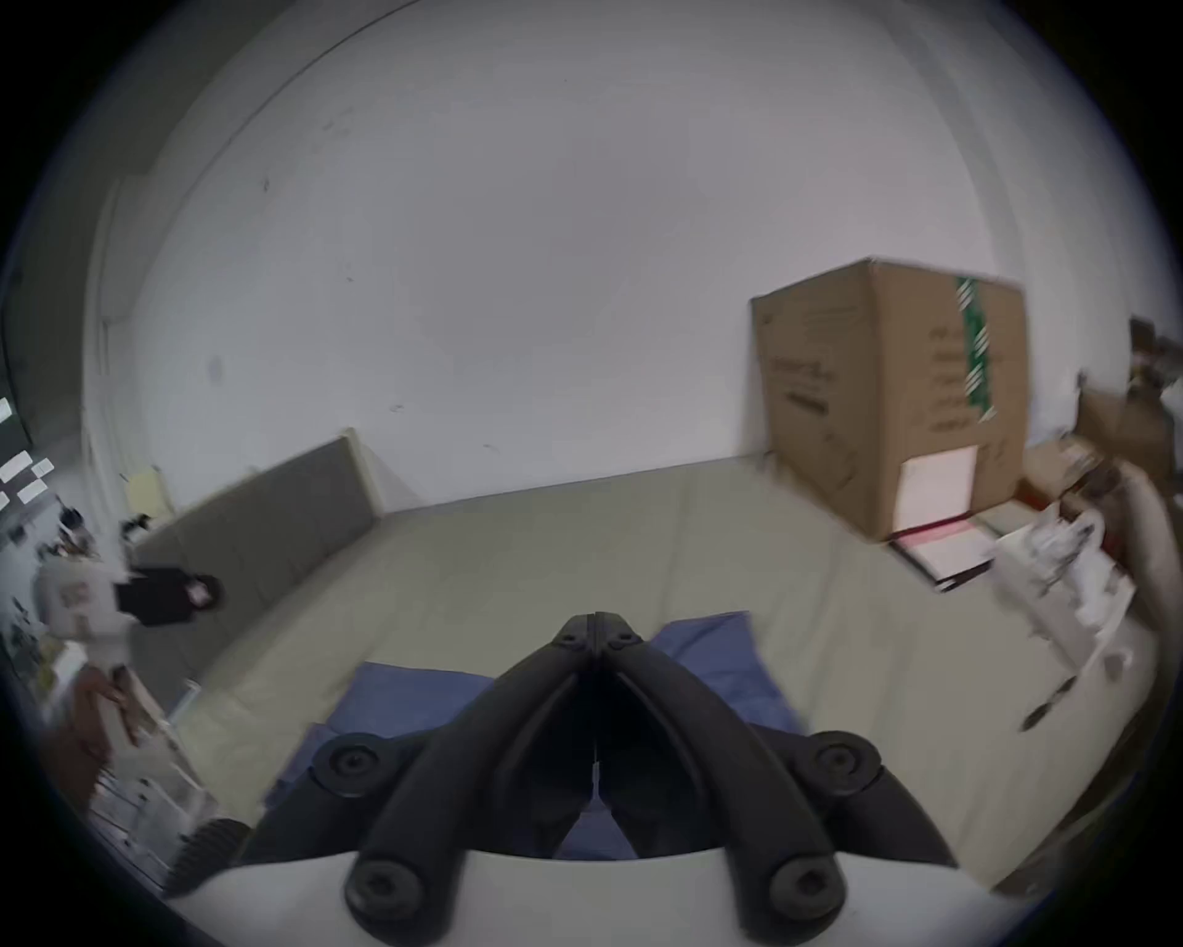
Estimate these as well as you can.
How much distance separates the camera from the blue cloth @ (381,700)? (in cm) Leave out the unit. 39.5
